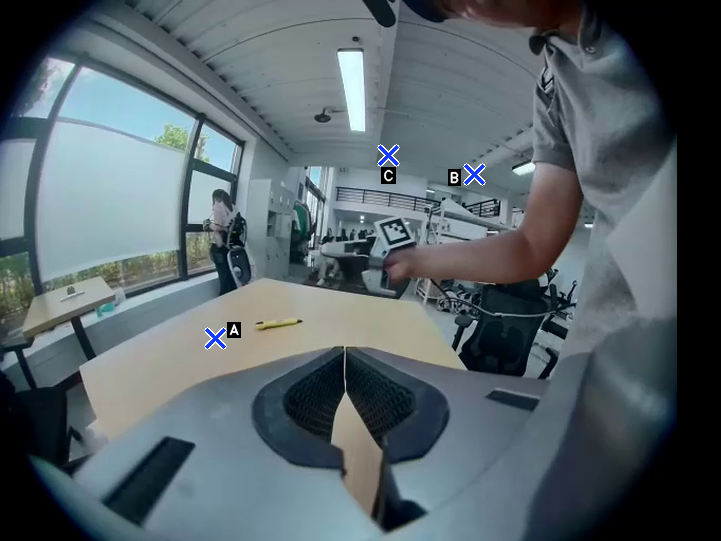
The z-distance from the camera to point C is 2.94 m.
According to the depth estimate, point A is 0.38 m from the camera.
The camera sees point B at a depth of 2.40 m.
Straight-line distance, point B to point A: 4.22 m.
